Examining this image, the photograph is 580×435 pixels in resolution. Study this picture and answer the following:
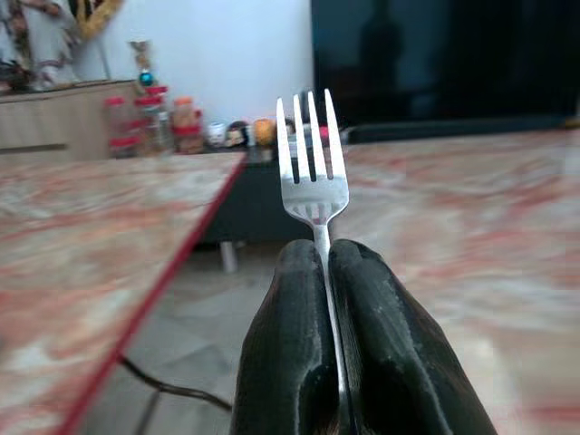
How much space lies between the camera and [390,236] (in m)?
0.446

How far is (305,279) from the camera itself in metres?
0.075

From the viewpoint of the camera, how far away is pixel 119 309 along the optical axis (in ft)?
1.150

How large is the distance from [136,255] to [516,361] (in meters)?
0.399

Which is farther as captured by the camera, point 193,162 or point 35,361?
point 193,162

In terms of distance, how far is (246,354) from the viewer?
6.5cm

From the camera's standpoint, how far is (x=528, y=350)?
26.8cm

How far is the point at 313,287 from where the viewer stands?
0.239 feet

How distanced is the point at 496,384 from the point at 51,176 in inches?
38.72

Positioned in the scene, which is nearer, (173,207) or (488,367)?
(488,367)

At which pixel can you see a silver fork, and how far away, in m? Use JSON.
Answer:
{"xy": [314, 193], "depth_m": 0.124}

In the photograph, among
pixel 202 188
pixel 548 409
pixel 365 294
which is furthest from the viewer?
pixel 202 188

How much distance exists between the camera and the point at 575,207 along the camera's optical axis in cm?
46.4

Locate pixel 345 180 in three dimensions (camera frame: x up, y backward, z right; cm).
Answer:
(1.2, -12.7, 1.9)

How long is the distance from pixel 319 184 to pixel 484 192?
1.629 ft

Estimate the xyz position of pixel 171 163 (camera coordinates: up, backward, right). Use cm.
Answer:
(12.4, -89.3, -28.7)

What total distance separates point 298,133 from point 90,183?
0.799m

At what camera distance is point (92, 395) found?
0.267 m
